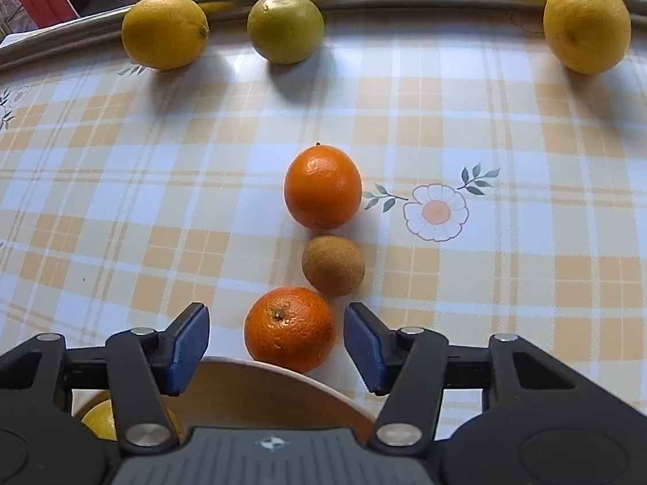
Query: What's smaller in real life, the yellow-green fruit at (283,23) or the small brown fruit at (331,261)?
Result: the small brown fruit
Query: Would the robot find the orange at (289,331) too wide for its fingers, which open to 0.01 metres? Write 1 for yes and 0 for no.
Result: 1
Query: Does moving the yellow-green fruit at (283,23) to where the orange at (289,331) is mean moving it farther from the camera or closer to the camera?
Result: closer
